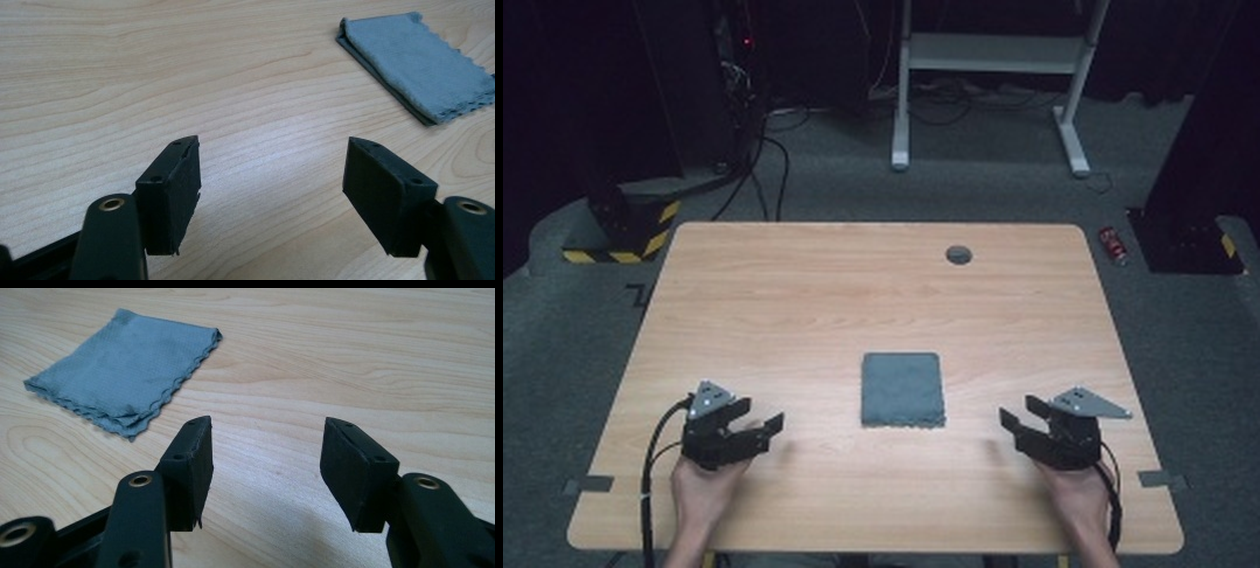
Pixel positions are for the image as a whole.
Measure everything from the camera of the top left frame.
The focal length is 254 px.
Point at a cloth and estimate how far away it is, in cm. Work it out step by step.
Pixel: (416, 65)
Endpoints: (358, 18), (473, 110)
Size in pixels = √((473 − 358)² + (110 − 18)²) = 147 px
Real size ≈ 12.3 cm
Distance from the camera = focal length × real size / size in pixels = 254 × 12.3 / 147 = 21.3 cm
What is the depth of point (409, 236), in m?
0.07
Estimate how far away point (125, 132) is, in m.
0.13
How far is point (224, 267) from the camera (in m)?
0.10
